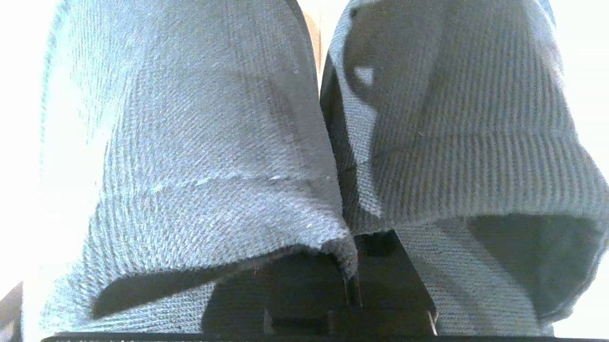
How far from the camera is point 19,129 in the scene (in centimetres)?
41.8

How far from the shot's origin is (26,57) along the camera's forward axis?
39.1 centimetres
